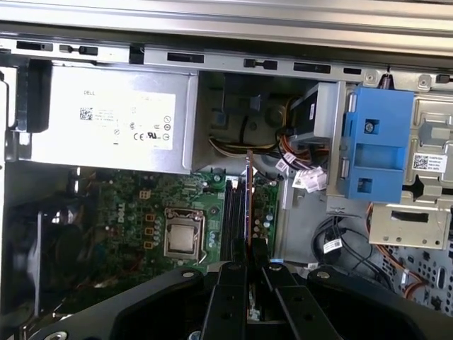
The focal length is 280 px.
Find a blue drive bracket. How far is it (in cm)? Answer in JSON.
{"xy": [376, 131], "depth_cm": 20.4}
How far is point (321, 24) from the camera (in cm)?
19.2
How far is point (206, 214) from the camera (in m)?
0.367
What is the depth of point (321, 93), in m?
0.211
